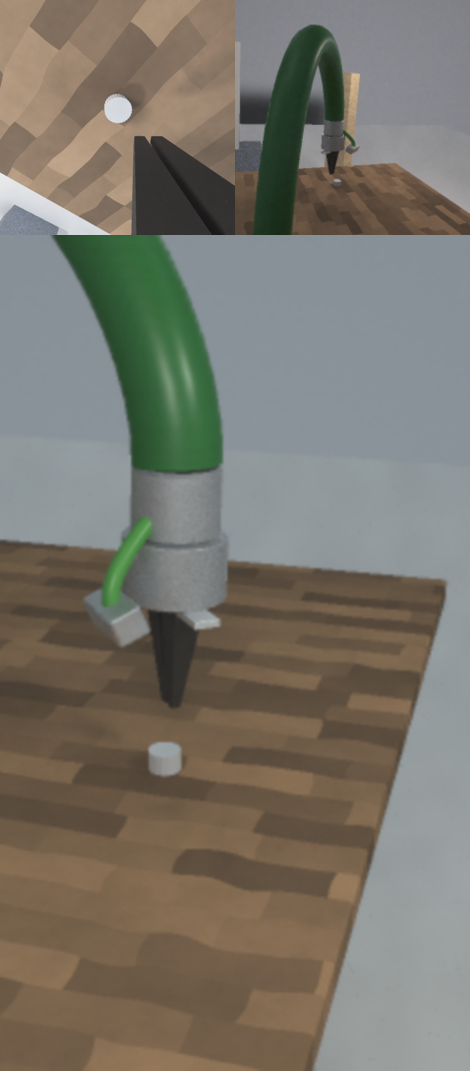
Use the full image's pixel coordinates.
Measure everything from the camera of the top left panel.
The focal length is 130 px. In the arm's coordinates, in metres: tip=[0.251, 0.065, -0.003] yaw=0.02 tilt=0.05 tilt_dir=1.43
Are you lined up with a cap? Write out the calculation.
Cap: at (117, 108)
Going straight down, the gripper lands at: (134, 118)
Offset right in the picture ≈ -0.022 m
Offset up in the picture ≈ 0.017 m
Picture right, in the arm's axes = (cos(yaw), sin(yaw)) = (cos(0.02), sin(0.02)) = (1.000, 0.020)
Picture up, in the arm's axes = (-sin(yaw), cos(yaw)) = (-0.020, 1.000)
Move = offset right × picture right + offset up × picture up = -0.022 × (1.000, 0.020) + 0.017 × (-0.020, 1.000) = (-0.022, 0.017) m
Target = tip + move = (0.251, 0.065) + (-0.022, 0.017) = (0.229, 0.082) m
Length of the move = √((-0.022)² + 0.017²) = 0.028 m
Lined up (within 0.02 m)? 0.028 ≥ 0.02, so no
